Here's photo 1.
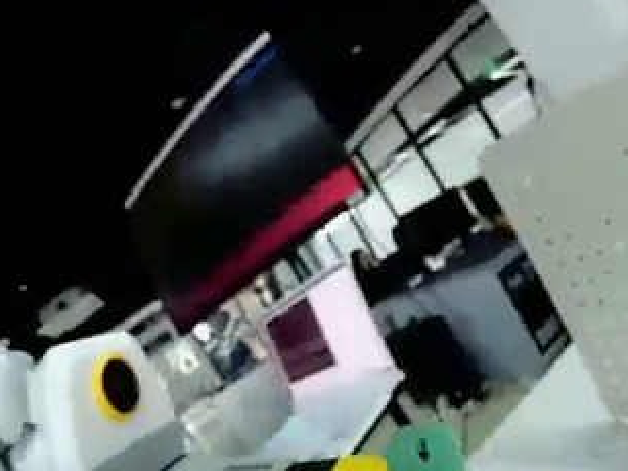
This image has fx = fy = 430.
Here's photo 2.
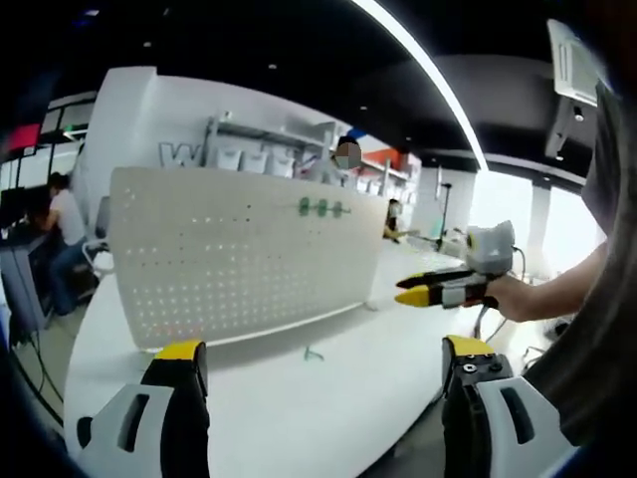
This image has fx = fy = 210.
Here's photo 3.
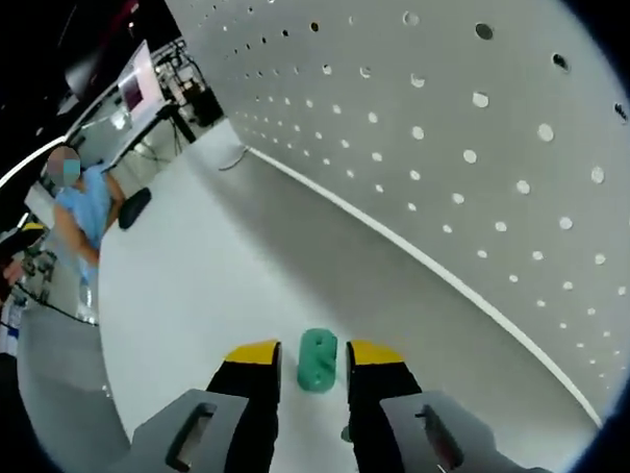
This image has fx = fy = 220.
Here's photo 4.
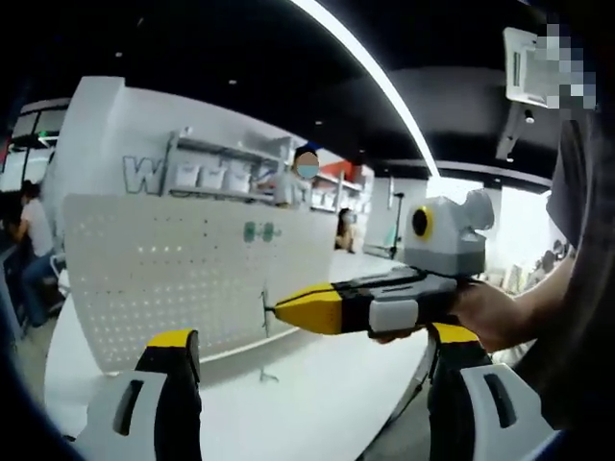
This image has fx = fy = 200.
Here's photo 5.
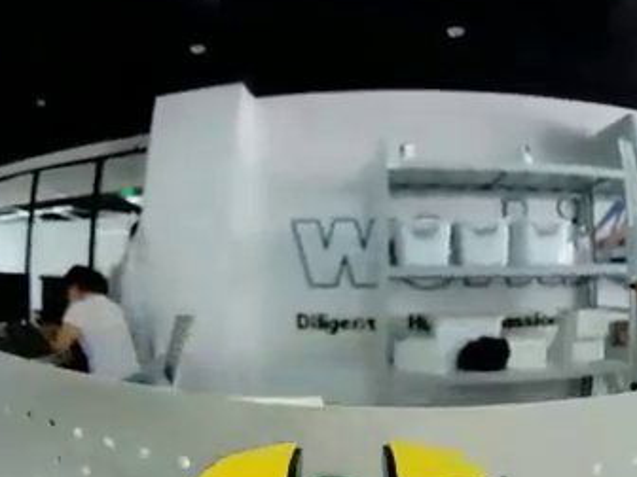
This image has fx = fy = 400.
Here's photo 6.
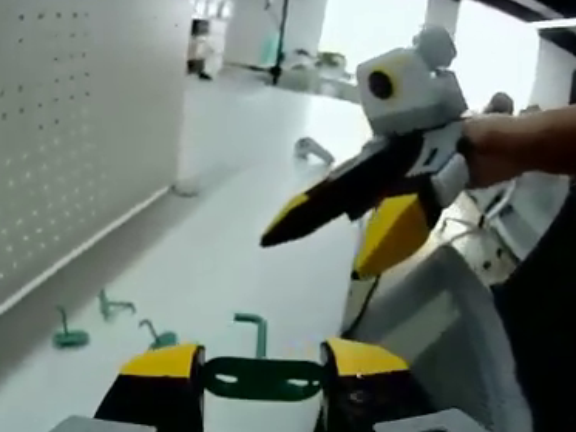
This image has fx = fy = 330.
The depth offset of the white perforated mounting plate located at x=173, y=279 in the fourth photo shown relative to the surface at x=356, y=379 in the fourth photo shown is -3.1 inches.
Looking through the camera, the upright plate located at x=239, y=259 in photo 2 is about 15.5 inches away.
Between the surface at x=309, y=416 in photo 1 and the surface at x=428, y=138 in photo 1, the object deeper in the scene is the surface at x=428, y=138 in photo 1.
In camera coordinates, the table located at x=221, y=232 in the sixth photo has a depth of 21.4 inches.
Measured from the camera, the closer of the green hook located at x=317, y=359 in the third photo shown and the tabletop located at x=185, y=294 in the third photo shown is the green hook.
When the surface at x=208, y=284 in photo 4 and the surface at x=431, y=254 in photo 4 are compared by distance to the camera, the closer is the surface at x=431, y=254 in photo 4.
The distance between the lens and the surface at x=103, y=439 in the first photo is 5.4 inches.
